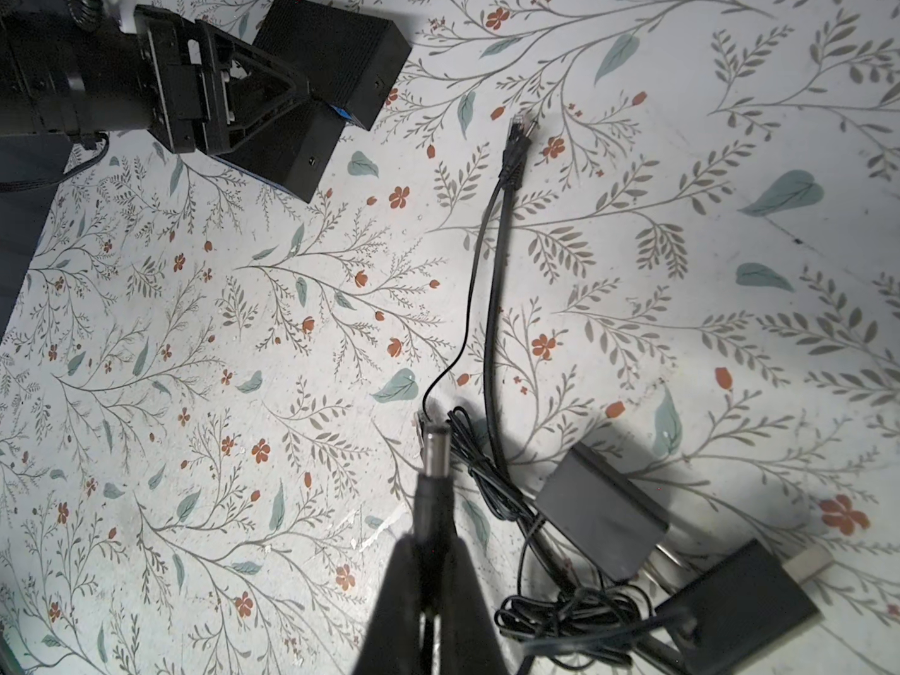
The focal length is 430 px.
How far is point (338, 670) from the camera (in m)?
0.256
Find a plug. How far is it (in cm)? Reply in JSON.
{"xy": [742, 608], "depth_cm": 16.0}
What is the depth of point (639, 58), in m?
0.246
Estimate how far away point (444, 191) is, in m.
0.287
